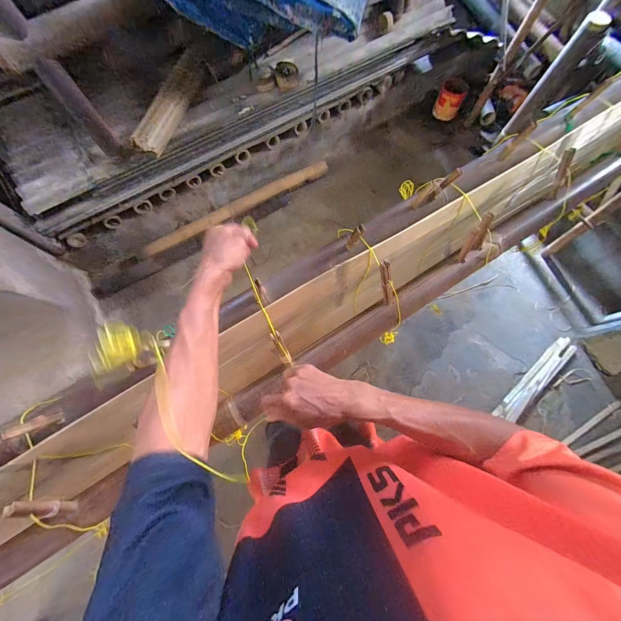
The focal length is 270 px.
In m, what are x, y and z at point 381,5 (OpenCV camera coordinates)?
(0.307, -1.321, 1.170)

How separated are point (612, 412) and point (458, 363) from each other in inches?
24.90

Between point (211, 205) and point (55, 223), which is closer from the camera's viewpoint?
point (55, 223)

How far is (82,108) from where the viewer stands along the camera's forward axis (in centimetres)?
88.2

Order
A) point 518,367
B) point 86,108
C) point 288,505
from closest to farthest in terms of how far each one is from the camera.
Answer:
point 288,505
point 86,108
point 518,367

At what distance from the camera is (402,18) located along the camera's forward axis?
1.162 m

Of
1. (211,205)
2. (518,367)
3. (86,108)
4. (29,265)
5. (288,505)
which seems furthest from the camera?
(211,205)

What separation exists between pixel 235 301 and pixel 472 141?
184.5 cm

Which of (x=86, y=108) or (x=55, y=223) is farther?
(x=55, y=223)

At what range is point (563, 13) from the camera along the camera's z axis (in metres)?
1.173

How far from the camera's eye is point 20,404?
40.87 inches

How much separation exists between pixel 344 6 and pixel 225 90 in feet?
1.681

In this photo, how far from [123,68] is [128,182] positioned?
38.1 centimetres

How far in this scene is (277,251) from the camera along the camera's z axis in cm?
147.9

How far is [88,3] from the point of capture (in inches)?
29.46

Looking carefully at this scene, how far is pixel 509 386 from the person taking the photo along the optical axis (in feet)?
3.964

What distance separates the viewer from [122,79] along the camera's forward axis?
2.918 ft

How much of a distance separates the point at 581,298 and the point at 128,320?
2.253m

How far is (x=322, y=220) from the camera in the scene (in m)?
1.506

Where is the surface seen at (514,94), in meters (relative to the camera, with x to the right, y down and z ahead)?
(1.103, -1.167, 1.458)

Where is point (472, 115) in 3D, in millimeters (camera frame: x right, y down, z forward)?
(920, -1110, 1533)

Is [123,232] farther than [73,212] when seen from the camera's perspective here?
Yes

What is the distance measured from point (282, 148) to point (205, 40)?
475 mm
